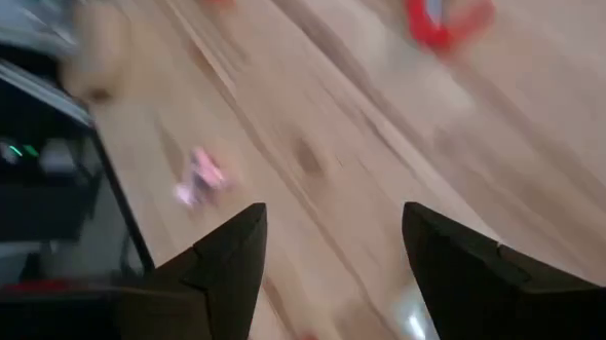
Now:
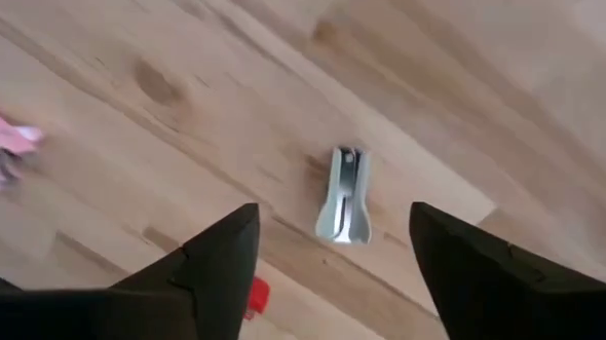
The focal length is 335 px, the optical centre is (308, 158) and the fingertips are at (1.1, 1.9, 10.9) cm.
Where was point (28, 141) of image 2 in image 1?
[217, 177]
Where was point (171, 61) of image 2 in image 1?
[321, 144]
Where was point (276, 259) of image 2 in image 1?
[345, 331]
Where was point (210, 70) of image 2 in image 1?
[347, 155]
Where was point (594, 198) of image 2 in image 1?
out of view
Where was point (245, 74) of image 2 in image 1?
[373, 163]
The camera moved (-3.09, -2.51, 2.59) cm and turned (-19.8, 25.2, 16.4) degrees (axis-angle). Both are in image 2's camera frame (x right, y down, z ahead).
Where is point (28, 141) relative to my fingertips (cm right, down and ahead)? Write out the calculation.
Same point in image 1: (217, 177)
Lens distortion: small
With the camera's turn undone = (217, 177) rotated by (19.8, -25.2, -16.4) degrees = (11, 107)
Parallax in y = 107 - 141 = -34 px
Pixels from centre = 107 - 158 = -51 px
Depth = (focal length * move down - pixels from centre * move ahead) / parallax = (335 * (-2.51) - (-51) * 2.59) / (-34) = (-840.85 - (-132.09)) / (-34) = -708.76 / (-34) = 20.8 cm
Right of the camera: about -17.7 cm
Down from the camera: about -1.1 cm
Offset = (right, down, depth) - fingertips = (-17.7, -1.1, 20.8) - (1.1, 1.9, 10.9) = (-18.8, -3.0, 9.9) cm
Would the fingertips close on that exact spot? no
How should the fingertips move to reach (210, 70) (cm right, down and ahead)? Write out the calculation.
Same point in image 1: (347, 155)
Lens distortion: small
With the camera's turn undone = (347, 155) rotated by (19.8, -25.2, -16.4) degrees = (172, 41)
Parallax in x = 172 - 210 = -38 px
Pixels from centre = 172 - 308 = -136 px
Depth = (focal length * move right - pixels from centre * move ahead) / parallax = (335 * (-3.09) - (-136) * 2.59) / (-38) = (-1035.15 - (-352.24)) / (-38) = -682.91 / (-38) = 18.0 cm
Right of the camera = (x - centre x) * depth / focal length = (210 - 308) * 18.0 / 335 = -5.3 cm
Down from the camera = (y - centre y) * depth / focal length = (70 - 158) * 18.0 / 335 = -4.7 cm
Offset = (right, down, depth) - fingertips = (-5.3, -4.7, 18.0) - (1.1, 1.9, 10.9) = (-6.4, -6.6, 7.1) cm
Would the fingertips close on that exact spot? no
